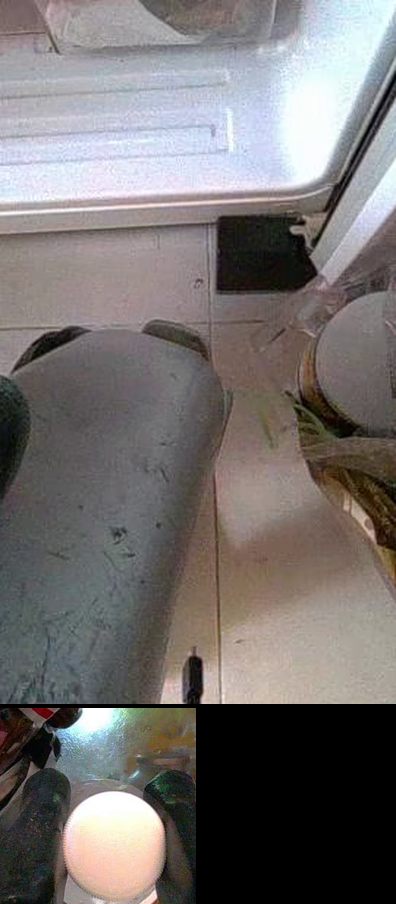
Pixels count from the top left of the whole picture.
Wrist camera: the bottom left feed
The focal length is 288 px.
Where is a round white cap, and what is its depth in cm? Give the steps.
Location: (114, 843)
Edge pixels: (114, 791), (114, 901)
Apparent size = 901 − 791 = 110 px
True size ≈ 2.8 cm
Distance = focal length × true size / apparent size = 288 × 2.8 / 110 = 7.3 cm
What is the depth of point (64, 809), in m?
0.081
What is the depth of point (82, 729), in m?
0.386
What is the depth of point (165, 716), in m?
0.330
